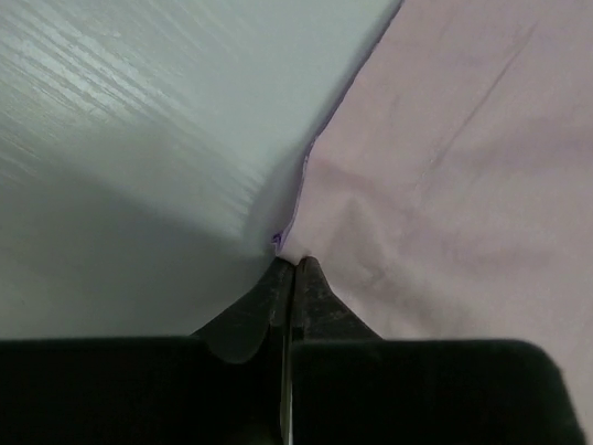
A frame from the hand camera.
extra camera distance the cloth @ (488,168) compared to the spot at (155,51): 45 millimeters
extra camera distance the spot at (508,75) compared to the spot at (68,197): 47 millimeters
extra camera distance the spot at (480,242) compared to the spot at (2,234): 54 millimeters
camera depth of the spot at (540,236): 184 millimeters
